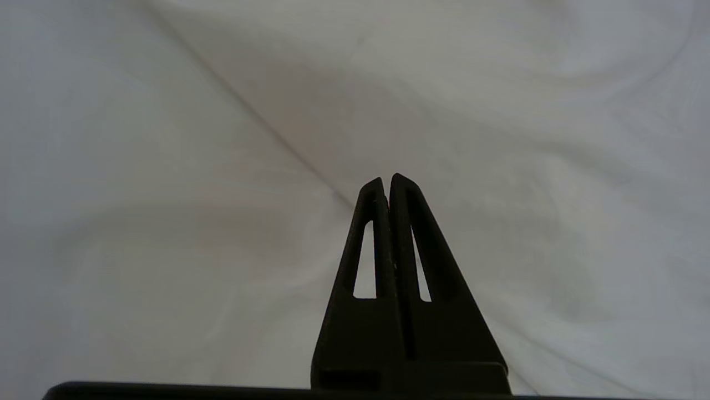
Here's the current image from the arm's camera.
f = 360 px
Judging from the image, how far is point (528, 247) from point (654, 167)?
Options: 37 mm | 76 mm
76 mm
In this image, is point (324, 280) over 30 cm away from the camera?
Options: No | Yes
No
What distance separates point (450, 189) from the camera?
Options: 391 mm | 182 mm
182 mm
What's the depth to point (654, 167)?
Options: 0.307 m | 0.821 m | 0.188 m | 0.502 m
0.188 m
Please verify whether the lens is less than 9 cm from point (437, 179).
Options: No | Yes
No
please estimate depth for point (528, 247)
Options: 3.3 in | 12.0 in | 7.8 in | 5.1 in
7.8 in
